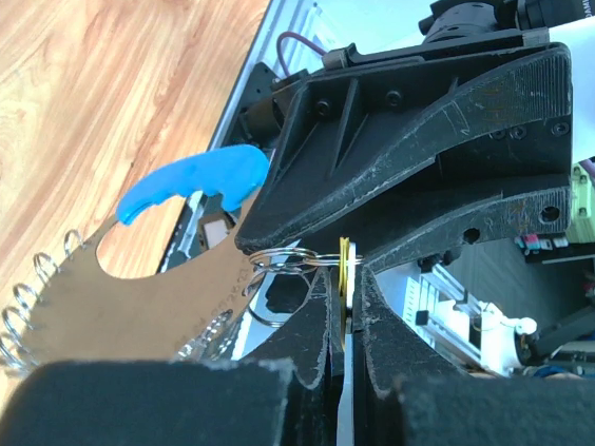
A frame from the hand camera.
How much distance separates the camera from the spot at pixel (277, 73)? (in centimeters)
Approx. 68.1 centimeters.
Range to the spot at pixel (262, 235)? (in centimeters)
Approx. 14.3 centimeters.
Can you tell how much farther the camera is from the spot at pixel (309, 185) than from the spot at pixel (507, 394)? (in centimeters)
Approx. 12.4 centimeters.
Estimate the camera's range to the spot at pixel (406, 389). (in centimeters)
Approx. 3.3 centimeters.
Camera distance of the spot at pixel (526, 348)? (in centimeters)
Approx. 96.8 centimeters.
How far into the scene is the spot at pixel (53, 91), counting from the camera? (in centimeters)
Approx. 44.6 centimeters.
